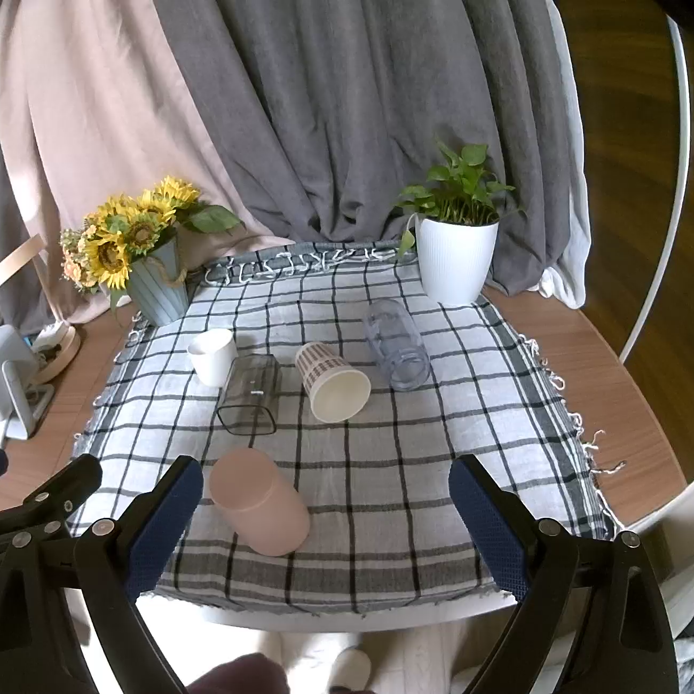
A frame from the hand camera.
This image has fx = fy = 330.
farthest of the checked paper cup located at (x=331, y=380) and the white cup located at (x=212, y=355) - the white cup
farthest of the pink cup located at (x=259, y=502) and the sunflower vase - the sunflower vase
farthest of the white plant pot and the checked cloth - the white plant pot
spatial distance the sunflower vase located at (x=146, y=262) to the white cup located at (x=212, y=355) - 9.5 in
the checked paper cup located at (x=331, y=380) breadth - 2.5 in
